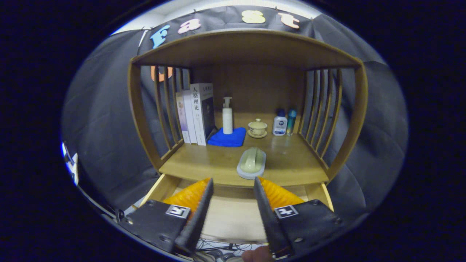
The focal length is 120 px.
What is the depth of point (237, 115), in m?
0.552
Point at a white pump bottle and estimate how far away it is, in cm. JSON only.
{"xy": [228, 117], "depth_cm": 50.8}
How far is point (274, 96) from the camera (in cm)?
48.6
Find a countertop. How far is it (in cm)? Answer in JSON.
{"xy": [204, 166], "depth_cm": 33.8}
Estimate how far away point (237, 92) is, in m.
0.499
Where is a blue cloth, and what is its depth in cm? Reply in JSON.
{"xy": [229, 138], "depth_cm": 47.1}
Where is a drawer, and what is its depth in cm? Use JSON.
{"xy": [233, 215], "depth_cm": 26.6}
